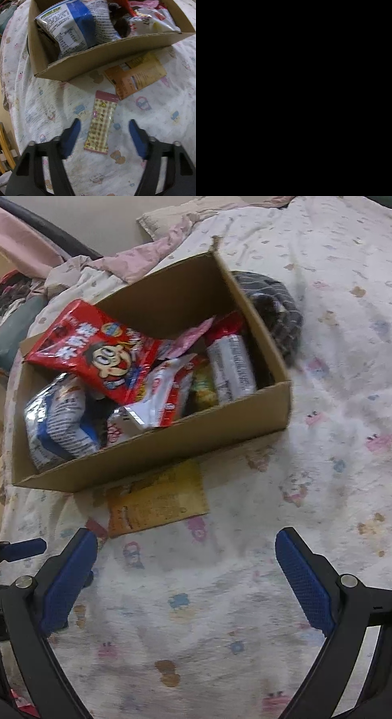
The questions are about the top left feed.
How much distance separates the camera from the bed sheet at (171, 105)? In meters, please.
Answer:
Looks like 0.127 meters.
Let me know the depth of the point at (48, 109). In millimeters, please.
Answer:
155 millimeters from the camera.
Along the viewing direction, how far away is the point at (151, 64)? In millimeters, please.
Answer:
The point at (151, 64) sits about 137 millimeters away.
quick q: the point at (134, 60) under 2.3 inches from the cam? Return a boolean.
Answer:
false
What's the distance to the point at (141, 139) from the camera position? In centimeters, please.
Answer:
Maybe 7.3 centimeters.
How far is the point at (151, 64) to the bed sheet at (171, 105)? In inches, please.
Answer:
About 3.3 inches, straight-line.
